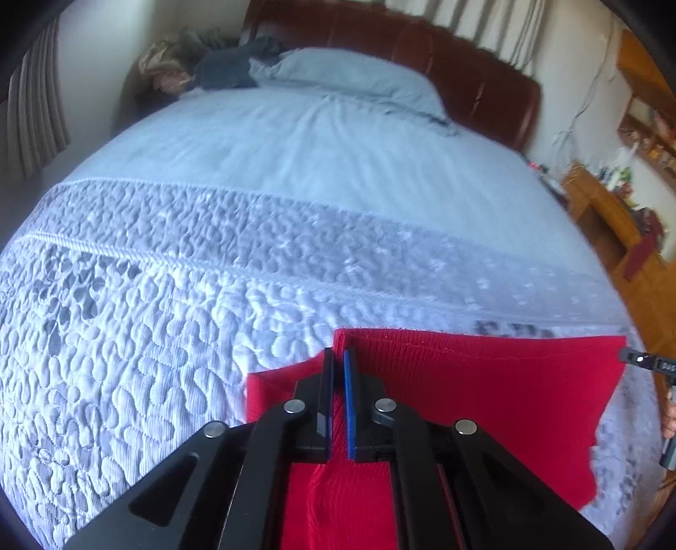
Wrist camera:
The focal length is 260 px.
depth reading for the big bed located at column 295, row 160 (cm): 44
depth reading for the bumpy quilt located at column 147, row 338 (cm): 19
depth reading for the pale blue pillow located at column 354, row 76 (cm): 75
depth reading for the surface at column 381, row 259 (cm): 34
